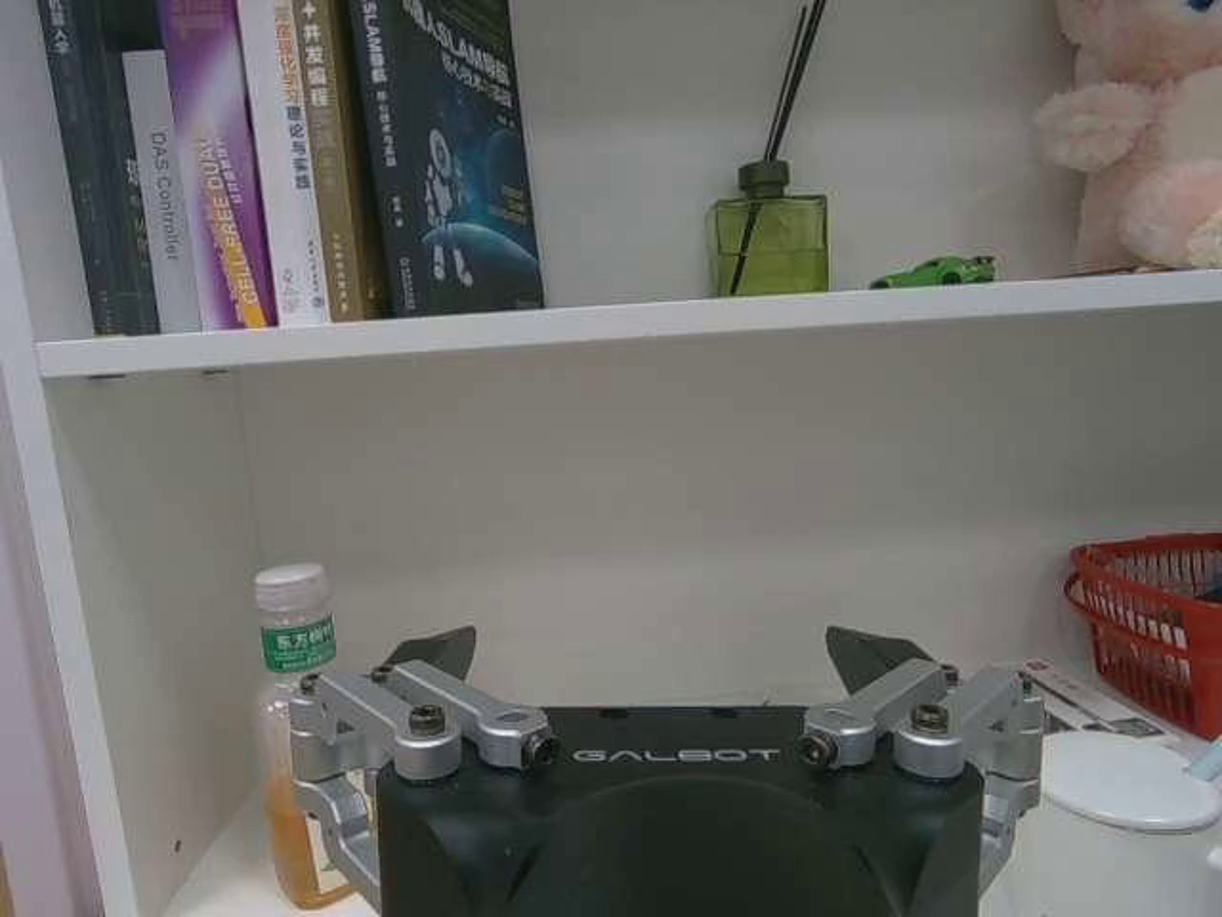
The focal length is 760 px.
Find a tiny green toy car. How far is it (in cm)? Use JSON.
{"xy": [948, 268], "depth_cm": 43.3}
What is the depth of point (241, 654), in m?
0.594
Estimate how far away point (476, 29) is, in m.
0.538
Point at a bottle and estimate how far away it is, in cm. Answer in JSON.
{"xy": [766, 234], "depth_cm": 60.0}
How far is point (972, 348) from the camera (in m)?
0.666
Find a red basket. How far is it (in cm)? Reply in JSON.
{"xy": [1156, 639], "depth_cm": 57.6}
